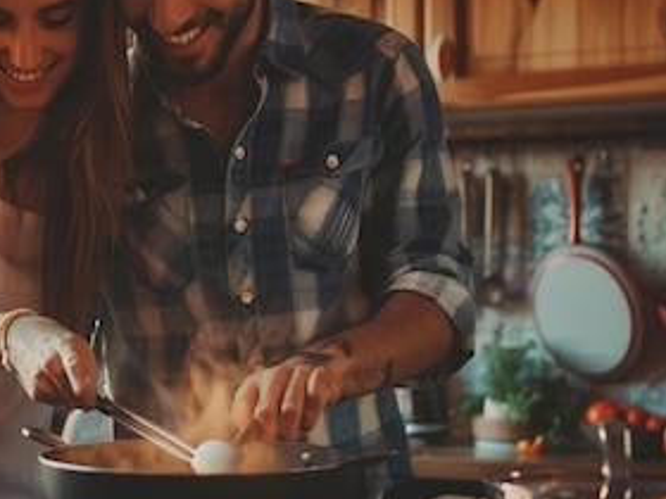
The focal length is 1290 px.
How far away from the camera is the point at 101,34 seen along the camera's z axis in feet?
4.25

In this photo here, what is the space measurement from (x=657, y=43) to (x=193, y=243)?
1.31 metres

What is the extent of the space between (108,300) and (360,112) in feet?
1.15

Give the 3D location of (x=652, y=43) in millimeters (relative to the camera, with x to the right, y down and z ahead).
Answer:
(579, -374, 2420)

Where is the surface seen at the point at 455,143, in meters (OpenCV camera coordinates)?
(0.26, -0.23, 2.83)

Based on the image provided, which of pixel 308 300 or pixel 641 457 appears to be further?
pixel 641 457

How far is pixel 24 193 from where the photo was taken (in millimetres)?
1295

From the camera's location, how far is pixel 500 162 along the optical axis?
2817 millimetres

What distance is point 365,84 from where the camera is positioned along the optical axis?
143 cm

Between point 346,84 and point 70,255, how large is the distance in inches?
14.8

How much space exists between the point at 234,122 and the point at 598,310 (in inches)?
55.8

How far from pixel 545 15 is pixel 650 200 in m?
0.48

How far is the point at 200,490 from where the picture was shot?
2.44ft

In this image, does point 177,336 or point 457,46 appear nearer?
point 177,336

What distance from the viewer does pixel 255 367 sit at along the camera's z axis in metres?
1.38

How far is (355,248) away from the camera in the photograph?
142cm

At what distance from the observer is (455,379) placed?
2820 millimetres

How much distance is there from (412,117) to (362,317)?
225 millimetres

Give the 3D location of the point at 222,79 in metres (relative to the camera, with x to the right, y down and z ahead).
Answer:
(-0.13, -0.19, 1.47)

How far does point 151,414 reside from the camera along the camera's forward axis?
4.71 feet

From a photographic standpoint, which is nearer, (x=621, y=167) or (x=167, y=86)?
(x=167, y=86)
